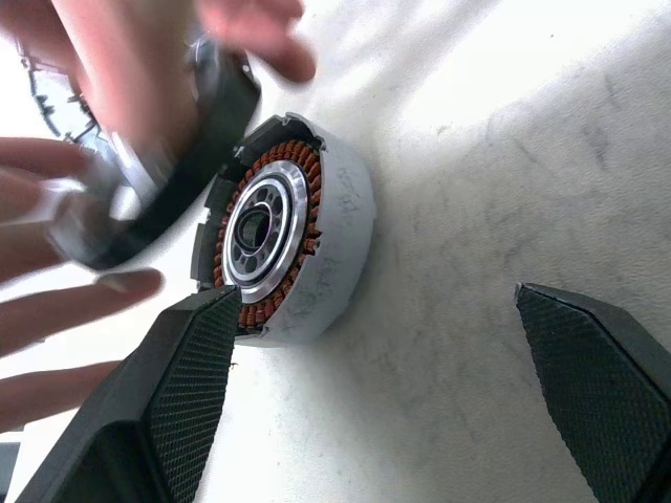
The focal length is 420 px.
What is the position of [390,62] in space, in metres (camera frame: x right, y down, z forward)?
(0.024, -0.074, 0.160)

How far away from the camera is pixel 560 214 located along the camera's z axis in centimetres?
10.0

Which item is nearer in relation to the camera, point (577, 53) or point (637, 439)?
point (637, 439)

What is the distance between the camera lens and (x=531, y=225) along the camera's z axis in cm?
10.5

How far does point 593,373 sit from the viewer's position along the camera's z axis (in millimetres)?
71

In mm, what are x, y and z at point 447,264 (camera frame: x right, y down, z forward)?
(34, 4, 120)

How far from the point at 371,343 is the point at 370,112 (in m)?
0.089

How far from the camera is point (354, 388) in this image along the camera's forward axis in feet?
0.437

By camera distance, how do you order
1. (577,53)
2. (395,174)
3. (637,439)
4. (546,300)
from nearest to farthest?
(637,439), (546,300), (577,53), (395,174)

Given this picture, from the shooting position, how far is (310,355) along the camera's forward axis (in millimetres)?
152

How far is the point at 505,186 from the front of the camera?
11.2 centimetres

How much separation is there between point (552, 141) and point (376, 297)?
67 mm

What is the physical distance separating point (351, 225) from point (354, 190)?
0.013 metres

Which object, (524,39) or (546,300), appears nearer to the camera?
(546,300)

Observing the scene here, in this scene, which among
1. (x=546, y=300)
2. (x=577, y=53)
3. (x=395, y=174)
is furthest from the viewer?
(x=395, y=174)

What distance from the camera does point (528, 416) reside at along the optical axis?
93mm

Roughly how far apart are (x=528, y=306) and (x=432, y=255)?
37 mm

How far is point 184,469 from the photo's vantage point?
67 mm

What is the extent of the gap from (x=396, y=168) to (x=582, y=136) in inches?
2.28

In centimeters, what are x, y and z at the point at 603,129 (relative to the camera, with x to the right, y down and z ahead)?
(6.5, -2.9, 9.7)

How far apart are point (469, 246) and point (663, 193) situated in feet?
0.147

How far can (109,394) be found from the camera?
0.060 m

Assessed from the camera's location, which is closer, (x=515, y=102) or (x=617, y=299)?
(x=617, y=299)
